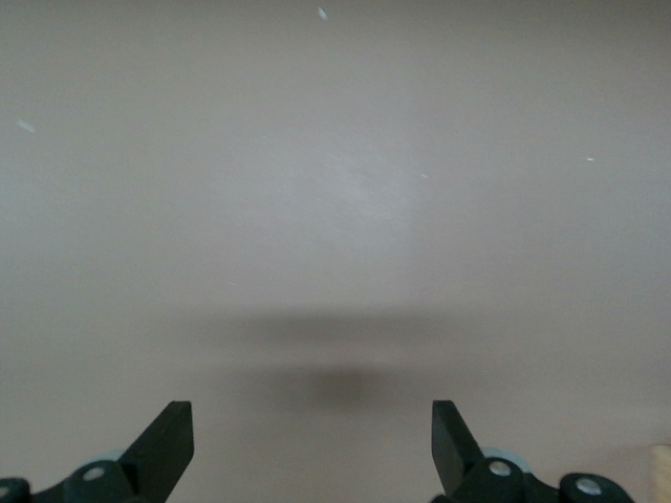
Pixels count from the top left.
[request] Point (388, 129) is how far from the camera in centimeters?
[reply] Point (388, 129) sits about 39.7cm away.
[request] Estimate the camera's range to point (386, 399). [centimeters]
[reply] 40.9cm from the camera.
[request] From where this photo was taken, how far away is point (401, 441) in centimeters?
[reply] Roughly 41.1cm from the viewpoint.
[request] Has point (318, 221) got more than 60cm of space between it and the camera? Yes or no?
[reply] no
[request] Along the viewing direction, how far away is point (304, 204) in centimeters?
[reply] Roughly 40.0cm.
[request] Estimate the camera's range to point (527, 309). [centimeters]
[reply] Roughly 40.5cm from the viewpoint.
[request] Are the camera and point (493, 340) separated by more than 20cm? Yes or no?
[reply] yes
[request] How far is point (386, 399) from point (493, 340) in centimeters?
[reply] About 12.3cm.
